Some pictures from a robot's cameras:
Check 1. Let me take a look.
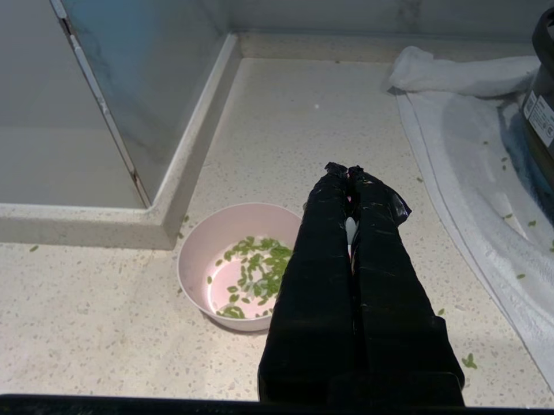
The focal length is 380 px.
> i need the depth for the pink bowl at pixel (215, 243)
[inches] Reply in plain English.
Around 14.1in.
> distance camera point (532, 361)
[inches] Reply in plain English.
Somewhere near 11.1in.
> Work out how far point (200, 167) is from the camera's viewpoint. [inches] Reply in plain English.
Somewhere near 17.9in.
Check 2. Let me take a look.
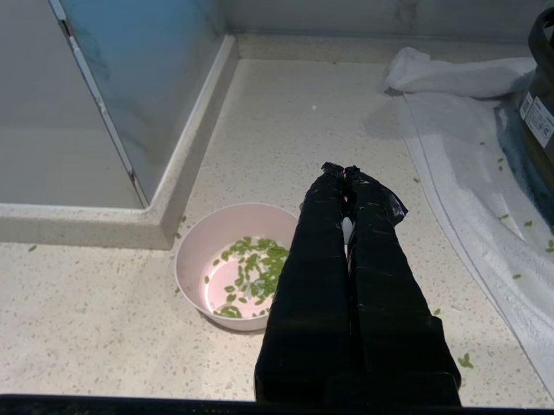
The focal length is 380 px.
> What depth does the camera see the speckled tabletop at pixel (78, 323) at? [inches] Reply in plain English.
About 13.1in.
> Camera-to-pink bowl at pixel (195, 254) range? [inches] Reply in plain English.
About 13.6in from the camera.
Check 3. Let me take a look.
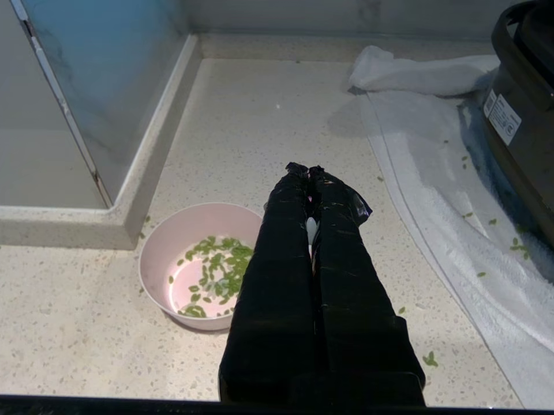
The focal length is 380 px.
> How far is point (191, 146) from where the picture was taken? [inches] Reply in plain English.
That's 18.9in.
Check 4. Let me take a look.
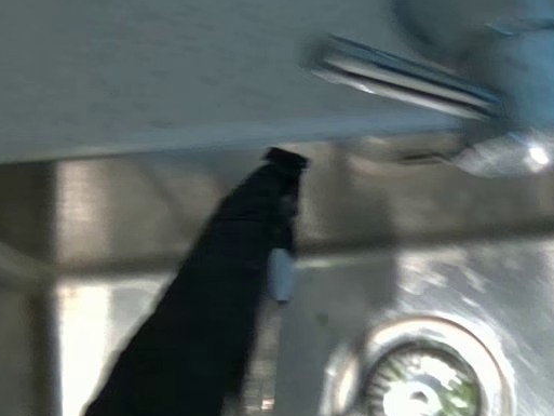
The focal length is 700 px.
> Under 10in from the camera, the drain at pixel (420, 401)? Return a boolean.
False
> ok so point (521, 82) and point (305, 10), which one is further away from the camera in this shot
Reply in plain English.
It would be point (305, 10).
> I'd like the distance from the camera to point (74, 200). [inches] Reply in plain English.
Depth: 12.8in.
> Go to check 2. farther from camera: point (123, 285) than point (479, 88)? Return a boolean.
False
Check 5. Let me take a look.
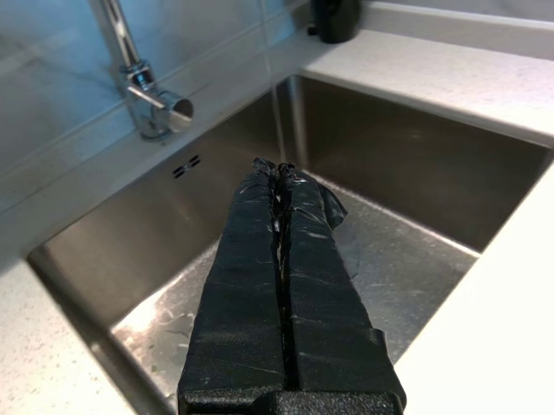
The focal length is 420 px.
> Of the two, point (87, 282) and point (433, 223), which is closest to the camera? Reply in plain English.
That would be point (87, 282).
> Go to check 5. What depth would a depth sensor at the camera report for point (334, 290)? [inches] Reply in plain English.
Approximately 3.5in.
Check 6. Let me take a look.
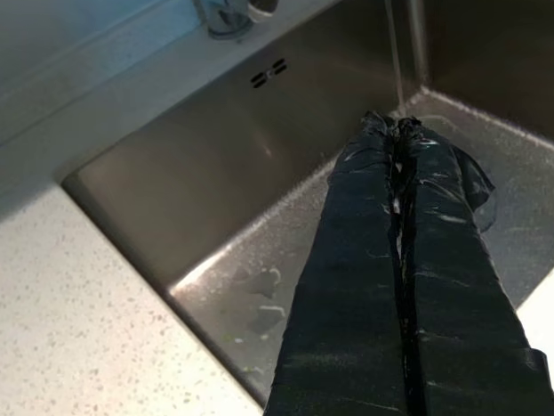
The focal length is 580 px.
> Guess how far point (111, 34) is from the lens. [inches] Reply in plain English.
Point (111, 34) sits about 24.8in away.
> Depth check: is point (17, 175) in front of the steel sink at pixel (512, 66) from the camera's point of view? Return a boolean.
True
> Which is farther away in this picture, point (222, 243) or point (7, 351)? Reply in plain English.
Point (222, 243) is the farther one.
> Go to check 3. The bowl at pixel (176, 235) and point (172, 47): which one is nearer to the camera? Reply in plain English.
The bowl at pixel (176, 235) sits closer.
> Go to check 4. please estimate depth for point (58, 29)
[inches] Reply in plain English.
Its depth is about 11.0in.
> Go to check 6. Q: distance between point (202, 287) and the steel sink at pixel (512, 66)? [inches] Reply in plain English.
~17.9in
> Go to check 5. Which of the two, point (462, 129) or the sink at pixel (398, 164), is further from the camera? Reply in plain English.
The sink at pixel (398, 164) is deeper.
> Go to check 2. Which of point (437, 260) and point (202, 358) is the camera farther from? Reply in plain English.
Farther: point (437, 260)
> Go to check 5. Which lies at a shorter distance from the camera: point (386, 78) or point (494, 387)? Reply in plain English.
Closer: point (494, 387)
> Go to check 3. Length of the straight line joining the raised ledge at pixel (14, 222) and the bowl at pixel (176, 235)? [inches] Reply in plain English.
~6.0in
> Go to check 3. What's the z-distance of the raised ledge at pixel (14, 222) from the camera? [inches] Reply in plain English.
It's 13.6in away.
